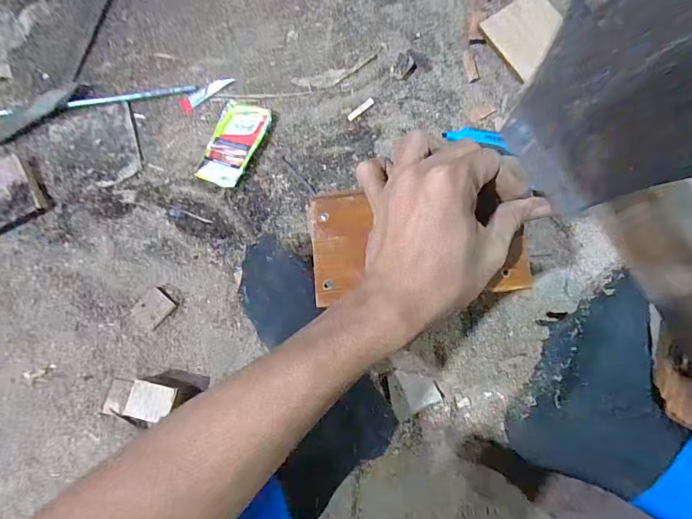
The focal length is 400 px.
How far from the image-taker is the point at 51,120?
526 millimetres

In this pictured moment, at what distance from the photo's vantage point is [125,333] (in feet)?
1.541

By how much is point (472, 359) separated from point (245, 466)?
313 mm

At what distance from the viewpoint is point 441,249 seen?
228mm

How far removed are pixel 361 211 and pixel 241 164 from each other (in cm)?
23.9

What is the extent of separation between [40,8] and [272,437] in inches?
27.33

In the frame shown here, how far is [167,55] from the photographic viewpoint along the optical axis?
54.4 cm

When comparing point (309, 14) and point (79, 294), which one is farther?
point (309, 14)

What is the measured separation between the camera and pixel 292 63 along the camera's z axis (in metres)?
0.530

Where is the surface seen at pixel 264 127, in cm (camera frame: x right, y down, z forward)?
(-10.0, -16.3, 50.0)

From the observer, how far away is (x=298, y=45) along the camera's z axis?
536 millimetres

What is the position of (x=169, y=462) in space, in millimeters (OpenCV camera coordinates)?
(-83, 95, 189)

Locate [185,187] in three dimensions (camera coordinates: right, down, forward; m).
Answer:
(-0.198, -0.088, 0.498)

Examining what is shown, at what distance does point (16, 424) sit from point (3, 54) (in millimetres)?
486

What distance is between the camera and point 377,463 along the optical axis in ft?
1.402

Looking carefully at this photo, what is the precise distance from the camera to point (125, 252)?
490 mm

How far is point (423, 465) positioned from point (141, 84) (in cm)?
58.0

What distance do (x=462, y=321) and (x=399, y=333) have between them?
0.249 m

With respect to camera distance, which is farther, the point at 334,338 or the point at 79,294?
the point at 79,294

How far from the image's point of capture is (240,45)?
540 mm

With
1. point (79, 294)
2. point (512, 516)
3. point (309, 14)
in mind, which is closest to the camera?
point (512, 516)

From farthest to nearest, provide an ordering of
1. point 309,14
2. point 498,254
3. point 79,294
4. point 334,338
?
point 309,14
point 79,294
point 498,254
point 334,338

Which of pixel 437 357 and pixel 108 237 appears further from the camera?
pixel 108 237
